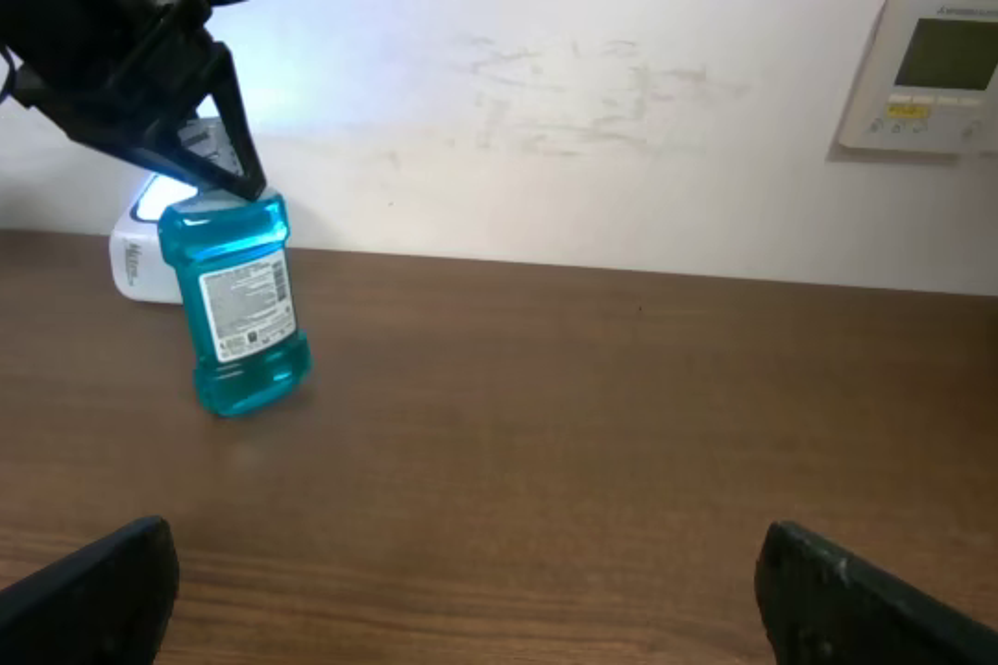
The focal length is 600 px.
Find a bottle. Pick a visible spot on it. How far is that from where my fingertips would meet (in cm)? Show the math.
Where the fingertips would meet: at (462, 550), depth ≈ 9.5 cm
Bottle: at (220, 231), depth ≈ 31.8 cm
Ahead = object depth - fingertip depth = 31.8 - 9.5 = 22.3 cm
Right of the fingertips ≈ -12.9 cm
Down from the fingertips ≈ -8.7 cm
Distance = √(ahead² + right² + down²) = √(22.3² + (-12.9)² + (-8.7)²) = 27.2 cm
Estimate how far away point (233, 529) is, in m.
0.30
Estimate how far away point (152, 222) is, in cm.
49.4
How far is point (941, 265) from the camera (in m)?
0.63
